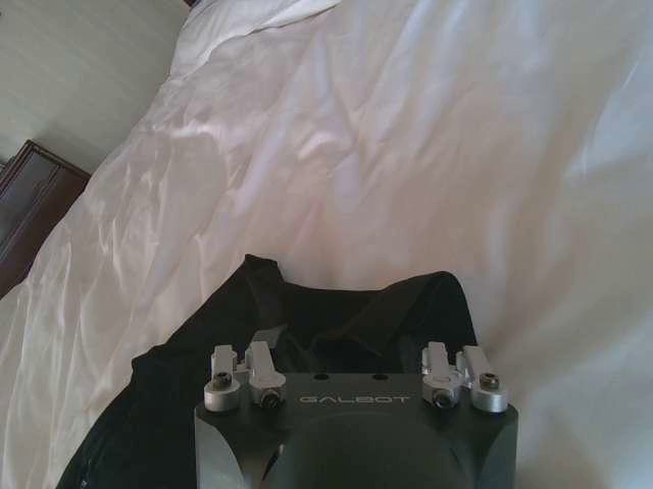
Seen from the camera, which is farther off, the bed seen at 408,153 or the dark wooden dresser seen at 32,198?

dark wooden dresser

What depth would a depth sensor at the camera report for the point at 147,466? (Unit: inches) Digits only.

12

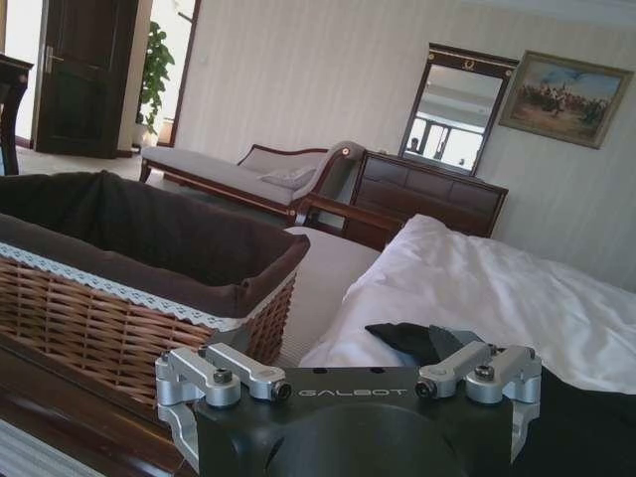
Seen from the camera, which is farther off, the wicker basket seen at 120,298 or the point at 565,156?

point at 565,156

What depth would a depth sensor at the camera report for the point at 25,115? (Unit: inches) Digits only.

138

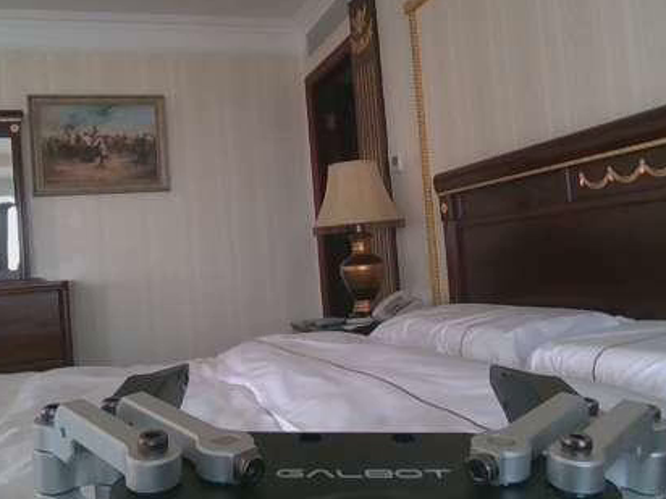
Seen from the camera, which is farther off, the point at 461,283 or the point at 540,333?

point at 461,283

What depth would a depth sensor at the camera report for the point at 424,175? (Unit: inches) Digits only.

108

